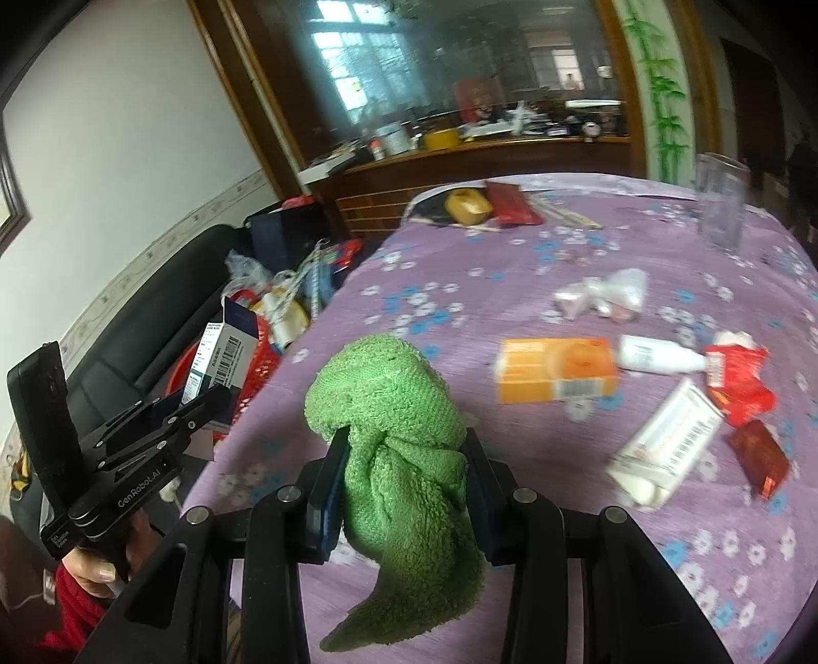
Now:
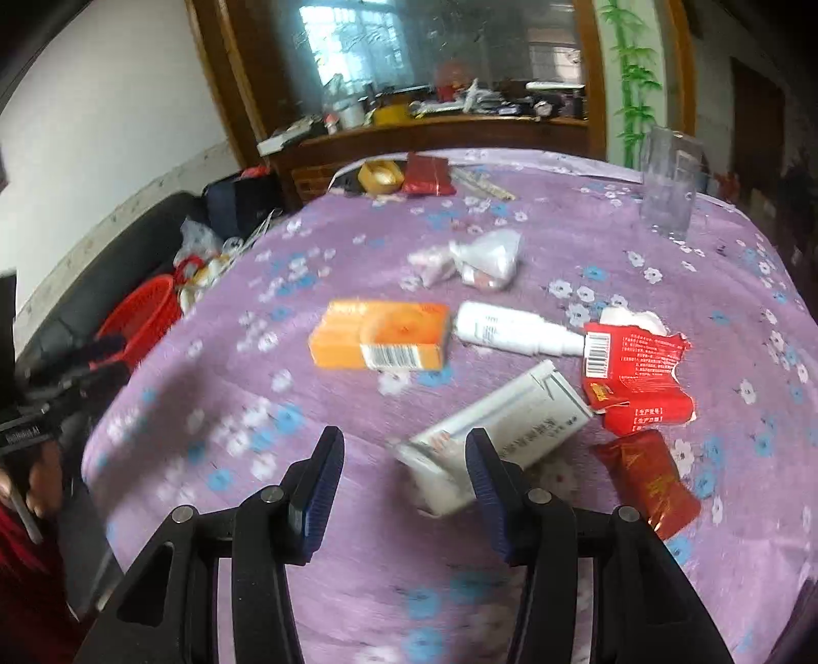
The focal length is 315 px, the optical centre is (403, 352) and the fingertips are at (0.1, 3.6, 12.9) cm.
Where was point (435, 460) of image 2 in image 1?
[640, 467]
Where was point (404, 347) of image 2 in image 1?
[589, 379]
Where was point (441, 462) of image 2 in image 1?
[645, 467]
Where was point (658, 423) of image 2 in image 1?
[757, 414]
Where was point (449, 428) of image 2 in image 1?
[642, 441]
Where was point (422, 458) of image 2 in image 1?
[634, 466]
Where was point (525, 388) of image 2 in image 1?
[680, 402]
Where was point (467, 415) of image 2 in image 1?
[651, 428]
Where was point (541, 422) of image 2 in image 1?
[695, 425]
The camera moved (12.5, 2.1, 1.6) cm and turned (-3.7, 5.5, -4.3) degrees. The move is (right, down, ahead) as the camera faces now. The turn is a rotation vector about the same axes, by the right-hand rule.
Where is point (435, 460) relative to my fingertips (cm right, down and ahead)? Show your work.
In image 1: (640, 467)
Lens distortion: too large to triangulate
Estimated depth: about 16.6 cm
Right of the camera: about 1.8 cm
Down from the camera: about 6.0 cm
From the fingertips = (right, down, depth) - fingertips = (1.8, 6.0, 16.6) - (0.1, 3.6, 12.9) = (1.7, 2.4, 3.7) cm
Between the fingers? no
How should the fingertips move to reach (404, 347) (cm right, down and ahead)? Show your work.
In image 1: (589, 379)
Lens distortion: too large to triangulate
Estimated depth: about 21.7 cm
Right of the camera = (x - centre x) * depth / focal length = (404 - 403) * 21.7 / 315 = 0.1 cm
Down from the camera = (y - centre y) * depth / focal length = (347 - 352) * 21.7 / 315 = -0.3 cm
From the fingertips = (right, down, depth) - fingertips = (0.1, -0.3, 21.7) - (0.1, 3.6, 12.9) = (0.0, -3.9, 8.8) cm
Between the fingers? no
